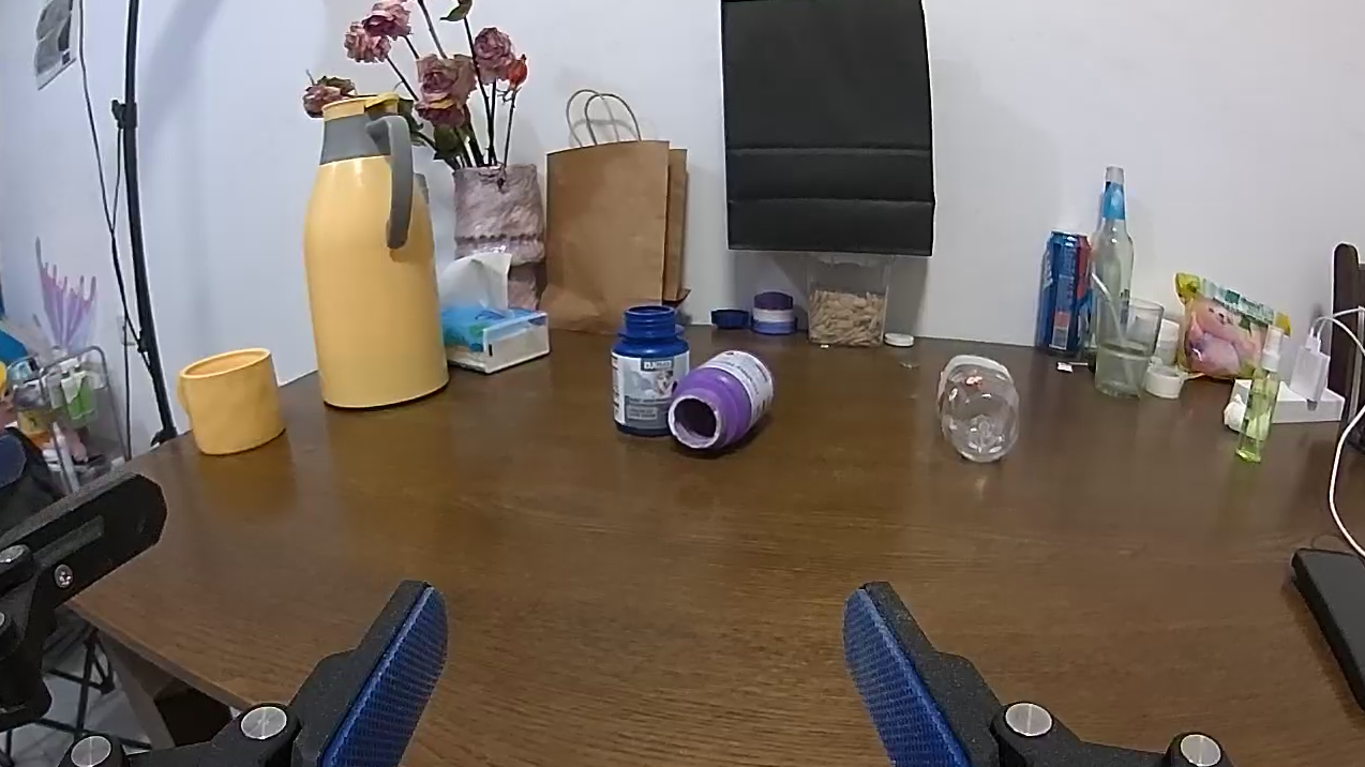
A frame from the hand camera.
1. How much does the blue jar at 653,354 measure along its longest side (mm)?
Approx. 105 mm.
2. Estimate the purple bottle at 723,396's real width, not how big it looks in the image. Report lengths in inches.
Approx. 2.4 in.
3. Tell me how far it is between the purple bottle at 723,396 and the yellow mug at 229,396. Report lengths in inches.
Approx. 16.8 in.
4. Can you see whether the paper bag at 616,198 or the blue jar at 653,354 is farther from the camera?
The paper bag.
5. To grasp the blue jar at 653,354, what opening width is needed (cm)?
Approx. 6.1 cm.
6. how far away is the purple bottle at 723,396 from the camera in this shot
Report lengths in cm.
Approx. 48.0 cm.
